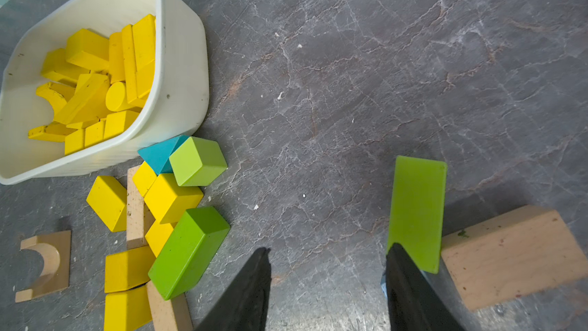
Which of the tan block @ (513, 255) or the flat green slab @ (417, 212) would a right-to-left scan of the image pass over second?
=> The flat green slab.
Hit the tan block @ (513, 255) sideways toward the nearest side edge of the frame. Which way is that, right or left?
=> Right.
